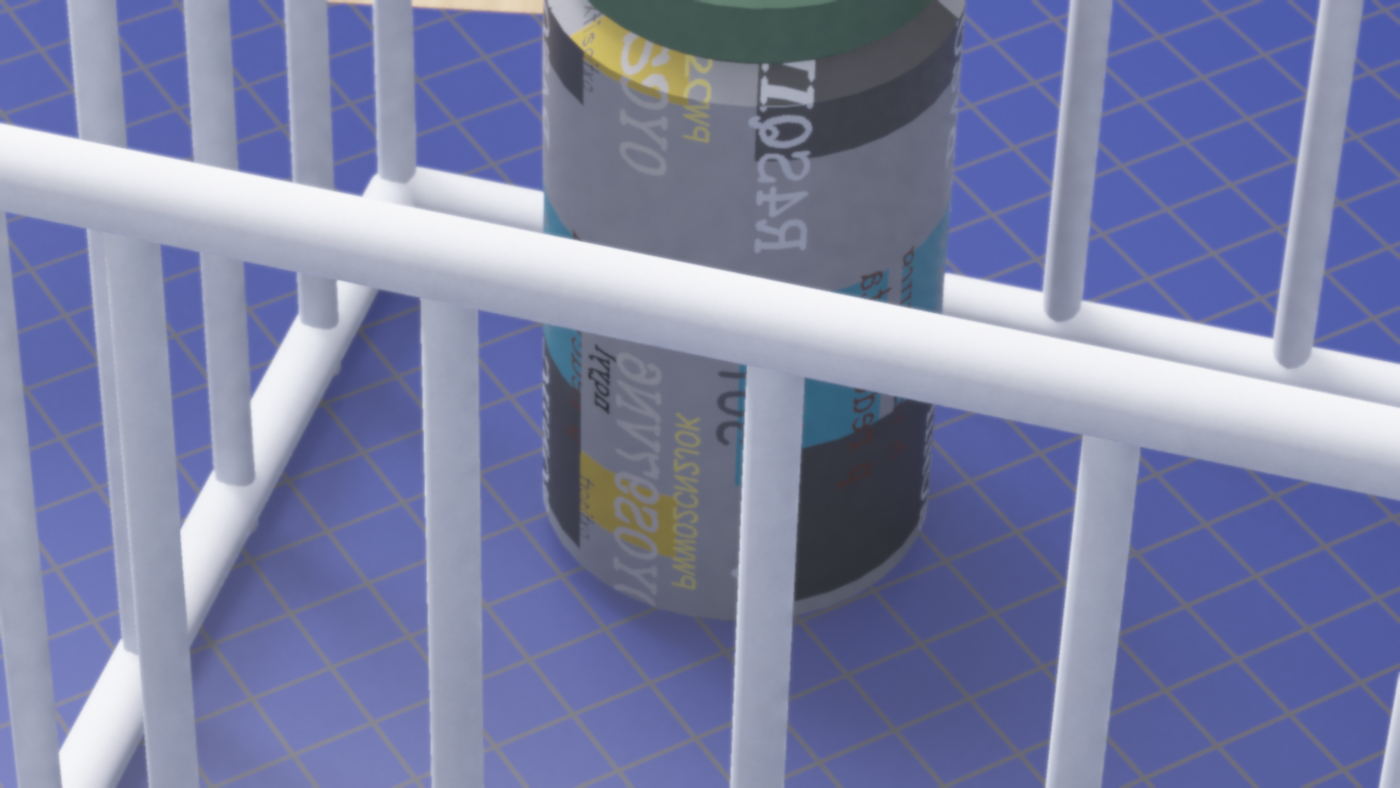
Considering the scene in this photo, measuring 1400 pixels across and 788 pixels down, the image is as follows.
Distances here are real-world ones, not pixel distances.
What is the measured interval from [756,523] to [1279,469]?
0.247 feet

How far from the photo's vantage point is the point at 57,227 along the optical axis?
92.7 centimetres

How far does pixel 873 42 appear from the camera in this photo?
2.511ft

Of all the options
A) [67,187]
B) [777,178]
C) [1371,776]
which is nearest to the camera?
[67,187]

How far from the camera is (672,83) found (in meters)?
0.762

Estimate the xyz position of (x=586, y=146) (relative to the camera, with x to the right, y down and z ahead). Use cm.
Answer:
(-1.9, -4.2, 78.3)

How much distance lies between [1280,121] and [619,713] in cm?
22.2

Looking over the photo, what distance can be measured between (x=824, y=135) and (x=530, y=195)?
0.161 m

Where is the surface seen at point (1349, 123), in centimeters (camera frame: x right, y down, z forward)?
(13.6, -5.7, 96.2)

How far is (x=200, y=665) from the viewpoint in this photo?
836 millimetres

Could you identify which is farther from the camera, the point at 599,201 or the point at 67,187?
the point at 599,201

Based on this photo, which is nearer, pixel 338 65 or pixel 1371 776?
pixel 1371 776

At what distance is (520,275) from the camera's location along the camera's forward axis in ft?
1.984

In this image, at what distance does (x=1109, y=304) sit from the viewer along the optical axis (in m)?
0.917

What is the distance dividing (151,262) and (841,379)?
98mm

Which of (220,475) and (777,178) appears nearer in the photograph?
(777,178)

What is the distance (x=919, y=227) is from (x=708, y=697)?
0.322 feet

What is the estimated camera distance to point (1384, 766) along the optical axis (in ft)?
2.042

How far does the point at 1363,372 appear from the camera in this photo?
0.883 metres

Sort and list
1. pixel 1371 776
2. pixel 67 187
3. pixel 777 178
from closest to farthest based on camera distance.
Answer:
1. pixel 67 187
2. pixel 777 178
3. pixel 1371 776

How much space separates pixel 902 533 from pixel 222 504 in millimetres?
125

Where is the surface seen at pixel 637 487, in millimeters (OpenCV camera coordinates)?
(-11, 17, 824)

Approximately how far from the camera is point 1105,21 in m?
0.847
